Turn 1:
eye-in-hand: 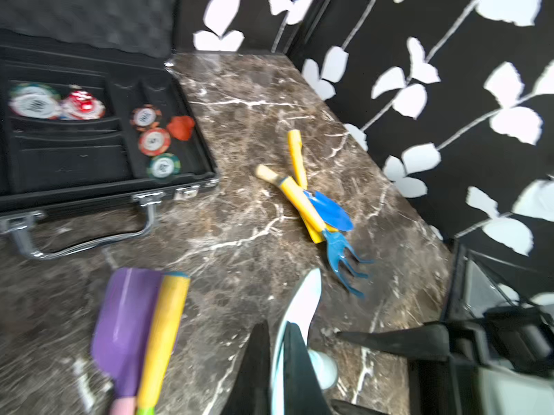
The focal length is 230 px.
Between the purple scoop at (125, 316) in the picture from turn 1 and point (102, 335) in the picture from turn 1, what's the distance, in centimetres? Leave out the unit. 2.1
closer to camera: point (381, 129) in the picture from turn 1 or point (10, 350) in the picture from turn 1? point (10, 350) in the picture from turn 1
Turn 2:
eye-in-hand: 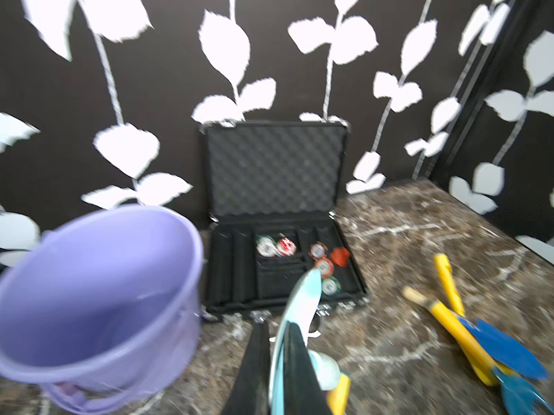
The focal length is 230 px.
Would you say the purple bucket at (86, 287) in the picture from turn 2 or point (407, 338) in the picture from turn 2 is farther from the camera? point (407, 338) in the picture from turn 2
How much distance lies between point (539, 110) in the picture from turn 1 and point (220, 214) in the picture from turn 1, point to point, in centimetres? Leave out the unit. 67.7
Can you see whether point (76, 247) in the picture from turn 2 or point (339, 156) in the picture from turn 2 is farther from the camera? point (339, 156) in the picture from turn 2
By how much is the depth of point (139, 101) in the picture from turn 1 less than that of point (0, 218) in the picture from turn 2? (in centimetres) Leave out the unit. 8.4
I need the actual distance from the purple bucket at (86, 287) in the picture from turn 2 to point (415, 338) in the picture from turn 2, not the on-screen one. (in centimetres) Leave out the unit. 52.5
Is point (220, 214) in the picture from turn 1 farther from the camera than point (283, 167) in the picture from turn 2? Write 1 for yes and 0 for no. 0
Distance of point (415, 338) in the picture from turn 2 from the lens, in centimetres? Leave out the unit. 40.8
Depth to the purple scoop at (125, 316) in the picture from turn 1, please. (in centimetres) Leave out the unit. 22.3
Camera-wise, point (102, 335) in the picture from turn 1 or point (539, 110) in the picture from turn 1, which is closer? point (102, 335) in the picture from turn 1
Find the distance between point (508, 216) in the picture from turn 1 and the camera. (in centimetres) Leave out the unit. 57.9
